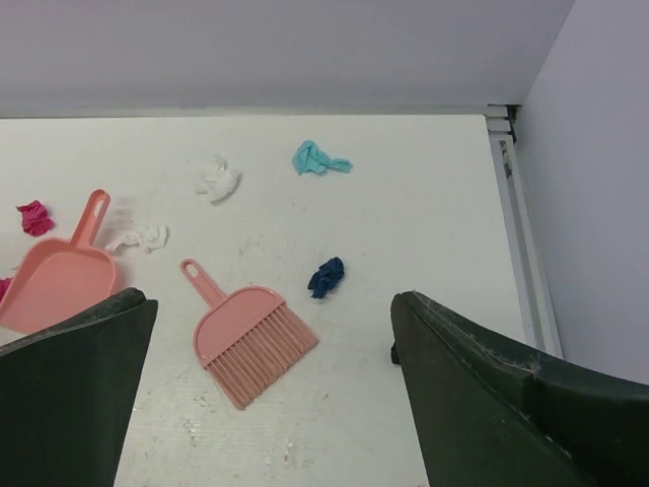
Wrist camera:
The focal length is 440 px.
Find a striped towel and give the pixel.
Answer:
Not in view.
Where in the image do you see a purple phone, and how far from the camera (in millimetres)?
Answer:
Not in this picture.
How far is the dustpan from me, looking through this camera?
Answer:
548 mm.
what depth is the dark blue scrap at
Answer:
533 mm.
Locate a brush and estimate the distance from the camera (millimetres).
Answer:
column 247, row 336, 510 mm
